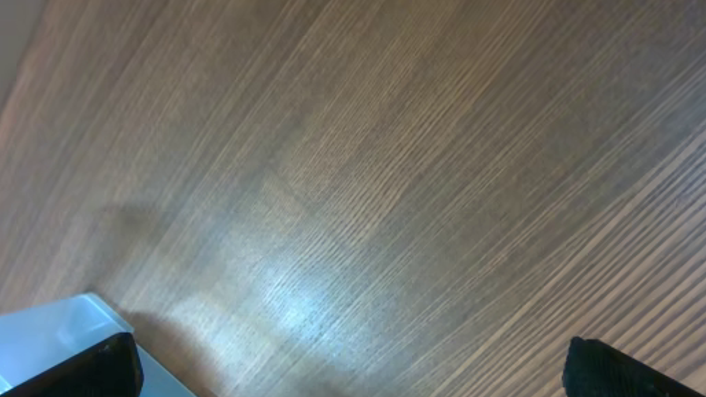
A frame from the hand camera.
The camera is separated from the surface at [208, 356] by 42.3 cm.
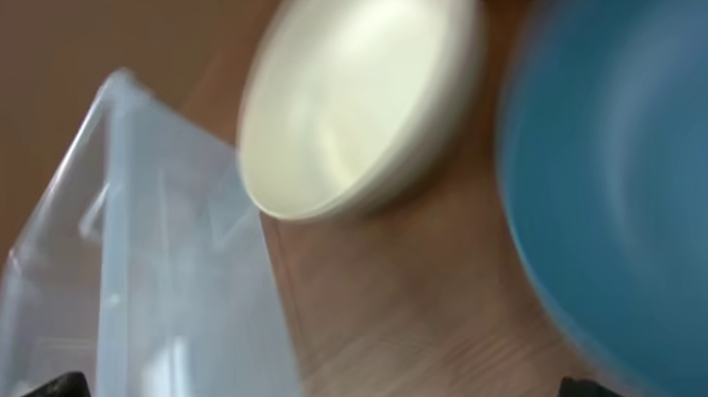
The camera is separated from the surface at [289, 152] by 36.4 cm.
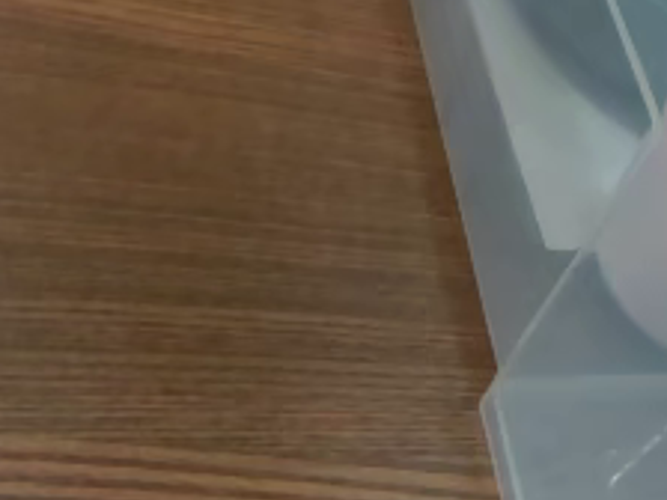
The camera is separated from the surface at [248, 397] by 22.3 cm.
